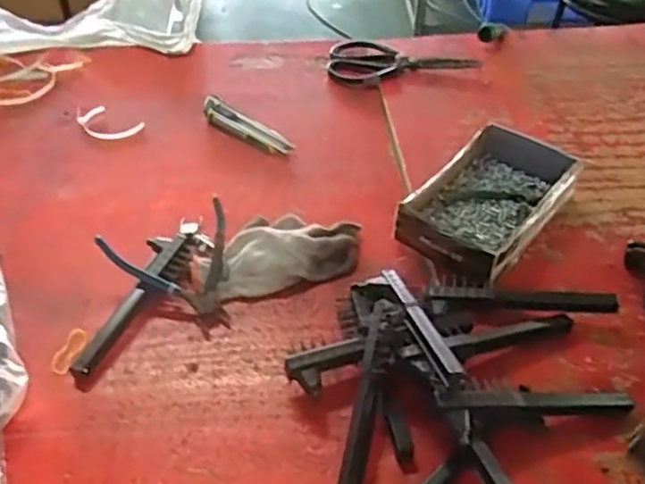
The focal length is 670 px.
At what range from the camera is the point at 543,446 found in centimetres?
55.1

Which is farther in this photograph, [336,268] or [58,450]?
[336,268]

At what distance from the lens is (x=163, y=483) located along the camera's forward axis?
1.777 feet

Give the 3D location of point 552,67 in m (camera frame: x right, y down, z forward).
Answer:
(0.349, -0.265, 1.017)

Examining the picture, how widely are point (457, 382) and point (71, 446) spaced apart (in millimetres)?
327

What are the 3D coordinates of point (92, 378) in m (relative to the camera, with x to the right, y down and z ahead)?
(-0.211, 0.125, 0.616)

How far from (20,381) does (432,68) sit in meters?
0.716

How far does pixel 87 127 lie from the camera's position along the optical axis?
909 mm

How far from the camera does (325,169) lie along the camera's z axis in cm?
83.8

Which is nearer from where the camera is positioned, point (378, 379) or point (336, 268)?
point (378, 379)

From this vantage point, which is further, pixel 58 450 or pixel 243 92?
pixel 243 92

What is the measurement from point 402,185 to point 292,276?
0.665 ft

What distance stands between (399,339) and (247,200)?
303 mm

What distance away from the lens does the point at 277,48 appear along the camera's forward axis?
1066 mm

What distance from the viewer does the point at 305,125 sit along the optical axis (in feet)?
2.980

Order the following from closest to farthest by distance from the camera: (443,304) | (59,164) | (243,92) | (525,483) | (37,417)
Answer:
(525,483) → (37,417) → (443,304) → (59,164) → (243,92)

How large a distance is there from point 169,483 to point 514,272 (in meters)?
0.399

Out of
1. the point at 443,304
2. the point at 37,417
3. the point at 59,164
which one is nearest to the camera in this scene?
the point at 37,417

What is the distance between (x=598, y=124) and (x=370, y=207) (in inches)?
13.70

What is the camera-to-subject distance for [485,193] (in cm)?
76.9

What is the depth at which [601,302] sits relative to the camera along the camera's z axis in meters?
0.633

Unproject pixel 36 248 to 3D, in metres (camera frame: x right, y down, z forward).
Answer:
(-0.314, 0.007, 0.734)

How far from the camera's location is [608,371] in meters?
0.609
